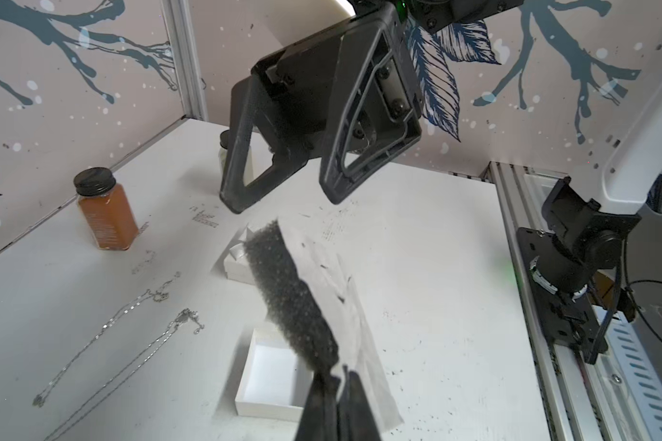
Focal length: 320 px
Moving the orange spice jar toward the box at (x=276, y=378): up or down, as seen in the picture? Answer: Down
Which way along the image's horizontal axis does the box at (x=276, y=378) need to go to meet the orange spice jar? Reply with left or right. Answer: Left
